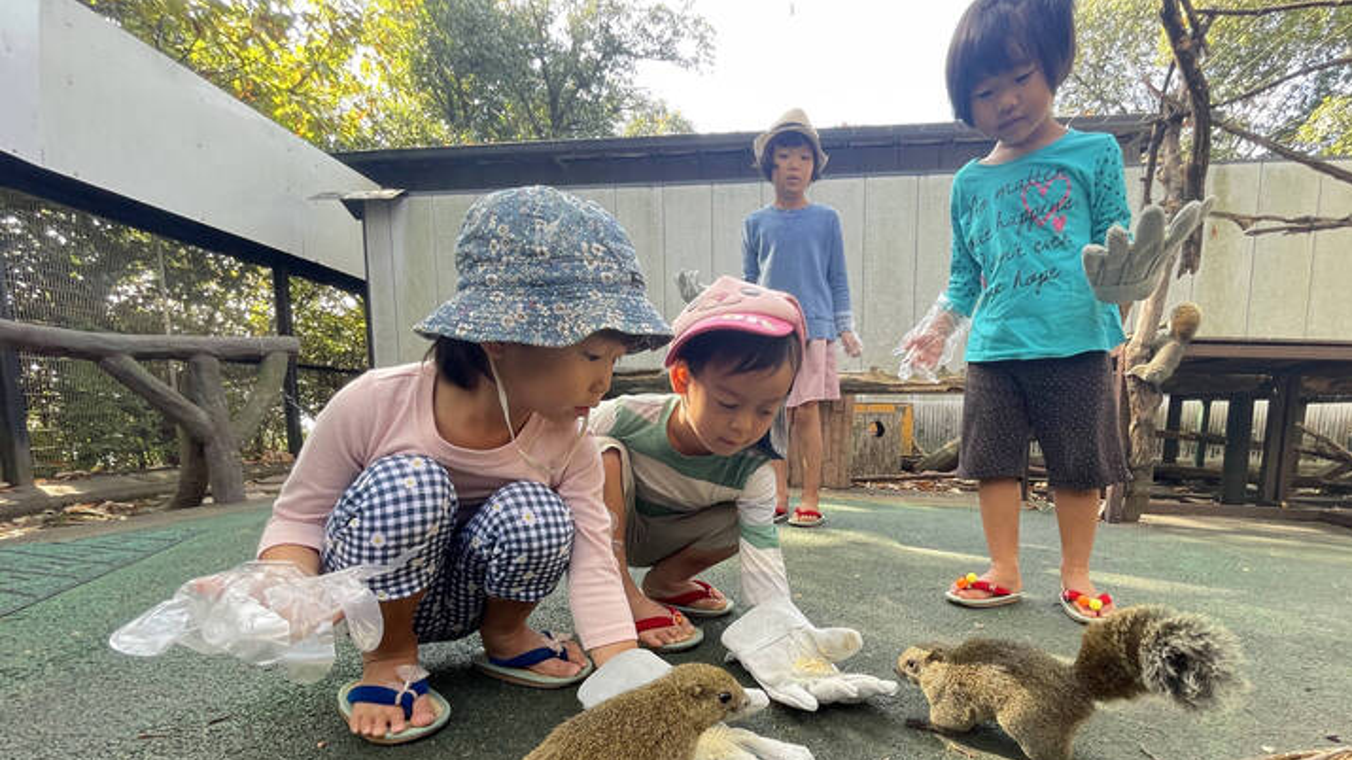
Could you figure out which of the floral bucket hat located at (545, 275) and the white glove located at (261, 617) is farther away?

The floral bucket hat

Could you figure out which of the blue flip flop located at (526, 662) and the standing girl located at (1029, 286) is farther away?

The standing girl

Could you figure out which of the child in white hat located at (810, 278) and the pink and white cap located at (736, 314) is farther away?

The child in white hat

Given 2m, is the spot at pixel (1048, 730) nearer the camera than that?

Yep

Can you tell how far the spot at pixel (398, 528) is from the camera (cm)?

74.0cm

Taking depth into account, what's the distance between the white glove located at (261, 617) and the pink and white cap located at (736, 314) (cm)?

53.0cm

